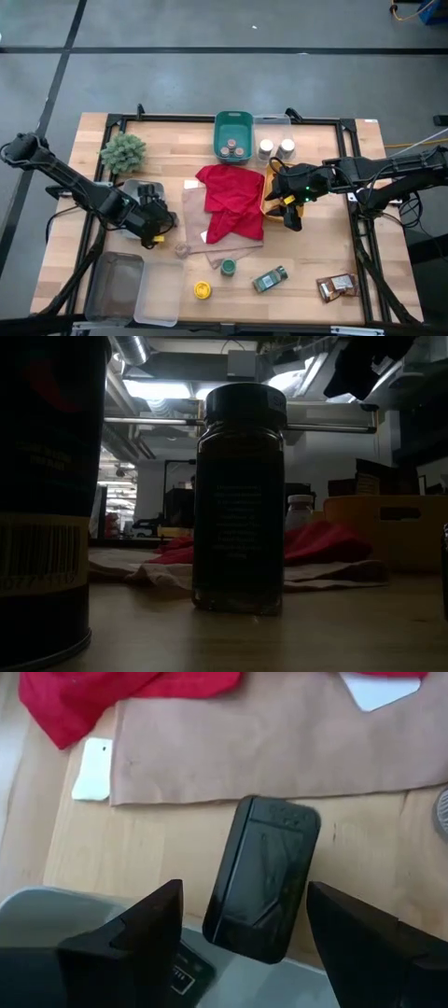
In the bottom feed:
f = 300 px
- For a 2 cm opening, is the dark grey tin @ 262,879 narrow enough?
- Nope.
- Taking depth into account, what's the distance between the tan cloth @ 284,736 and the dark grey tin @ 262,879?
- Approx. 12.1 cm.
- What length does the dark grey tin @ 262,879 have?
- Approx. 5.8 cm.
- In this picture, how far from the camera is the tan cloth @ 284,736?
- Approx. 19.3 cm.
